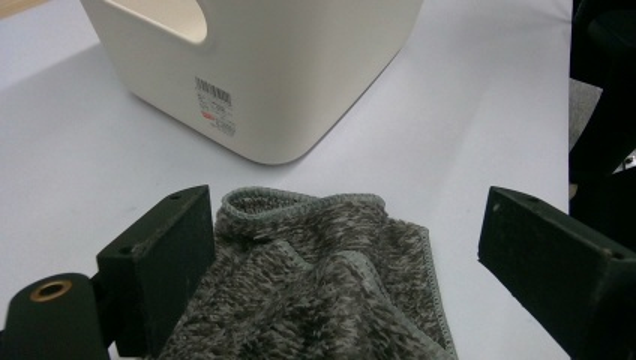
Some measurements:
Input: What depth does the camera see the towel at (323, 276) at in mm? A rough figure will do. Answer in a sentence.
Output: The picture puts the towel at (323, 276) at a depth of 134 mm.
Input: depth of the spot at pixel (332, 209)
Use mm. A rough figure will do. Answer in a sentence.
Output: The spot at pixel (332, 209) has a depth from the camera of 170 mm.
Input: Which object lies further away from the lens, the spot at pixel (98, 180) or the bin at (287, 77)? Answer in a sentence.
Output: Between the spot at pixel (98, 180) and the bin at (287, 77), the greater distance from the camera belongs to the spot at pixel (98, 180).
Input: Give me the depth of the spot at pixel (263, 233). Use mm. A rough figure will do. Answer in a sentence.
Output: The camera is separated from the spot at pixel (263, 233) by 169 mm.
